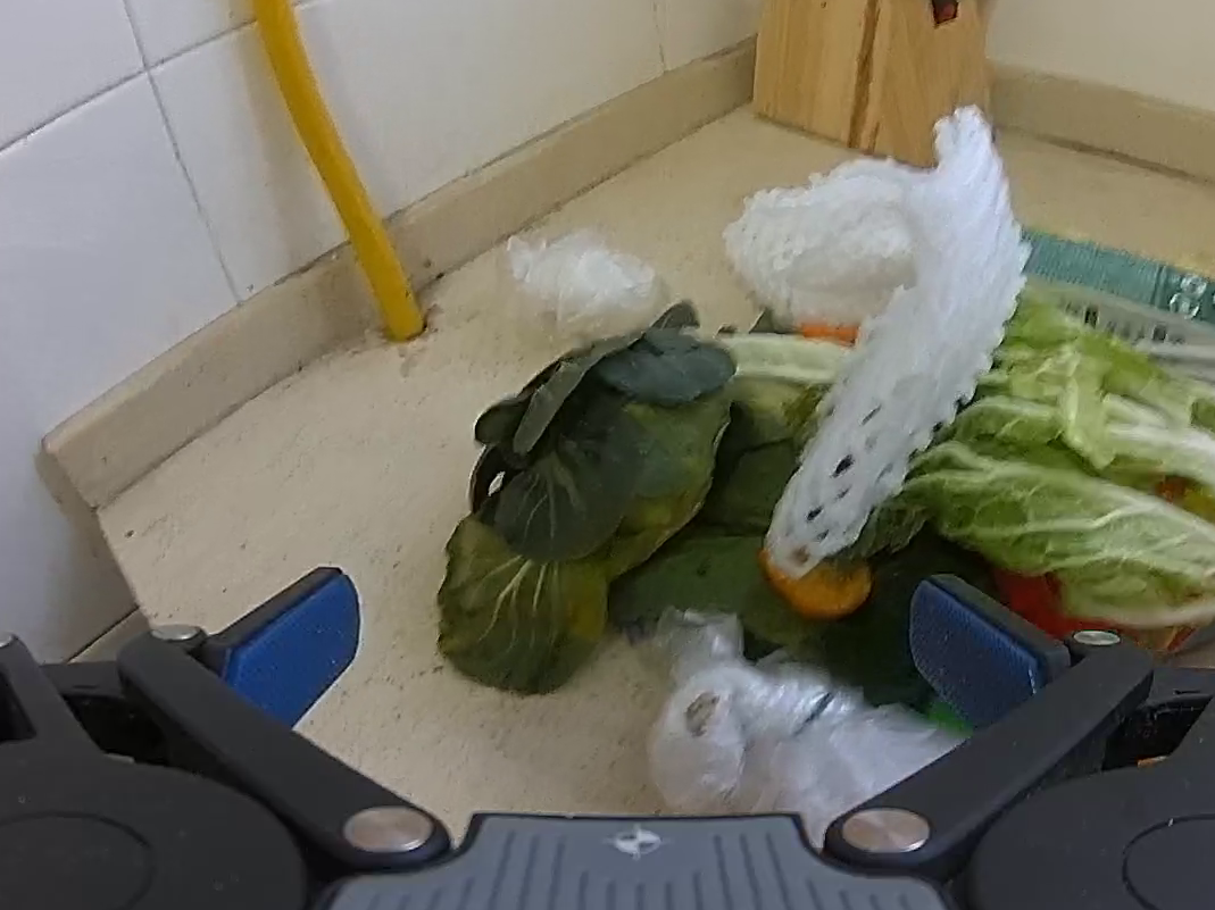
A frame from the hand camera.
Suppose a robot labels objects in order along a horizontal pass, and the wooden knife block at pixel (857, 63) gets a later label than the dark green leaf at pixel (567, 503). Did it start at the right or left?
1: left
2: right

1

Which of the wooden knife block at pixel (857, 63) or the dark green leaf has the larger y coordinate if y increases upward in the image?
1: the dark green leaf
2: the wooden knife block

2

If the robot finishes with the wooden knife block at pixel (857, 63) and moves on to the dark green leaf, is its sideways motion in the image to the left or right?
1: right
2: left

2

If the image is read out row by row starting from the top, is the wooden knife block at pixel (857, 63) reached after the dark green leaf?
1: no
2: yes

1

With a depth crop keeping only points farther than some threshold, which of the wooden knife block at pixel (857, 63) or the dark green leaf could be kept while the other is removed?
1: the wooden knife block
2: the dark green leaf

1

